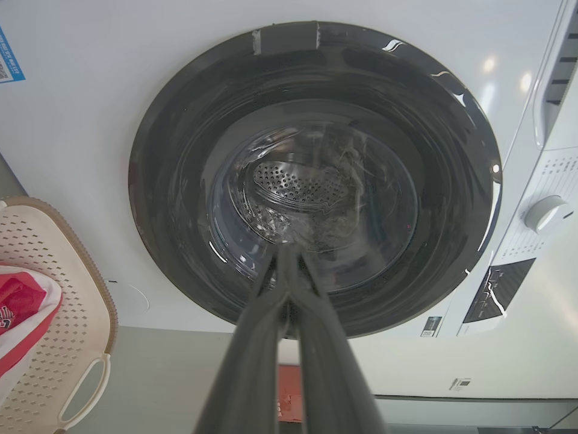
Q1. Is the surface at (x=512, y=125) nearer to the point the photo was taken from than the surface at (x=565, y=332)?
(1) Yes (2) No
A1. 1

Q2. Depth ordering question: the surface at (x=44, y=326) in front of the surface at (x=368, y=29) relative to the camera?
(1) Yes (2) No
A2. 2

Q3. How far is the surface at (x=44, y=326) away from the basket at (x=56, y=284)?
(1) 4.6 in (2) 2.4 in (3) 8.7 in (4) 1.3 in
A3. 2

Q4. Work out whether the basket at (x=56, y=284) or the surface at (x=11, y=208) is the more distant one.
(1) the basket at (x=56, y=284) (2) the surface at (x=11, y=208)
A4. 1

